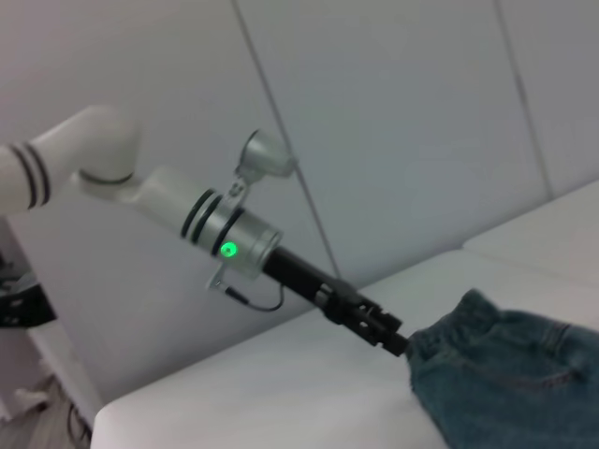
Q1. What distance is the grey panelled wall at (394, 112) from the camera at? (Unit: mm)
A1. Depth: 866 mm.

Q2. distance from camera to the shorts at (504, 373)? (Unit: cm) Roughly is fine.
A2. Close to 50 cm.

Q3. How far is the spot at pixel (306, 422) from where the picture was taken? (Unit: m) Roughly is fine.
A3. Roughly 0.58 m from the viewpoint.

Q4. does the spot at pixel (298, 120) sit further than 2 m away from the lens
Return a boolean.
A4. False

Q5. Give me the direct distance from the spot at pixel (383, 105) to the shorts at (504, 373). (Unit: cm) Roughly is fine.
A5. I get 48 cm.

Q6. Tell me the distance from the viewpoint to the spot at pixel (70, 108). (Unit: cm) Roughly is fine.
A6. 76 cm from the camera.

